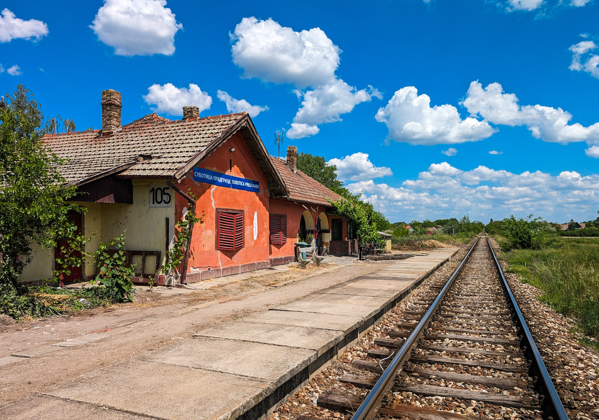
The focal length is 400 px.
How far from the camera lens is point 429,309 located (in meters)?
7.99

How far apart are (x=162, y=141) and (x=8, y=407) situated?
10324mm

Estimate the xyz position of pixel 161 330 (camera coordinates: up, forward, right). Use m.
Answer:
(-1.96, 6.44, -2.25)

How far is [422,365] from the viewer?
17.2 ft

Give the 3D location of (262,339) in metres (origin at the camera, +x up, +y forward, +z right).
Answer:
(-1.77, 5.44, -0.51)

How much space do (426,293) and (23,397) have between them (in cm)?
936

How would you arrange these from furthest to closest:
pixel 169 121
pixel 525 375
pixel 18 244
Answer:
pixel 169 121, pixel 18 244, pixel 525 375

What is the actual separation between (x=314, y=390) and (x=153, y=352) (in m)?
2.07

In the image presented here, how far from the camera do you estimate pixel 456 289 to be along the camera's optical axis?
38.0 feet

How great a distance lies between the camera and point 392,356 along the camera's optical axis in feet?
18.0

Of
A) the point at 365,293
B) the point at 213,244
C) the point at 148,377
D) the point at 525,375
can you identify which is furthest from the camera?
the point at 213,244

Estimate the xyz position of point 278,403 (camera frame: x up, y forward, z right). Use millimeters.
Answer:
(-1943, 3985, -211)

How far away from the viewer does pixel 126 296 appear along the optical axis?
29.6ft

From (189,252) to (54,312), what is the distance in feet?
13.8

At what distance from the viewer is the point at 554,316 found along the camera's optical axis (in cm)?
821

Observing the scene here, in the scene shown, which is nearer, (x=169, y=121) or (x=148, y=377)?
(x=148, y=377)

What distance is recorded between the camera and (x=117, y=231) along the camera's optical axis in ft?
37.9

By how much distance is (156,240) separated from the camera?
436 inches

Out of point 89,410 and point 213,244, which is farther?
point 213,244

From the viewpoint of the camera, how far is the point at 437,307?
869 centimetres

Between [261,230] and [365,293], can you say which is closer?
[365,293]

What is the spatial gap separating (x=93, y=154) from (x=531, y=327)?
13.1 m

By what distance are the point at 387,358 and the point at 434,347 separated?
0.91m
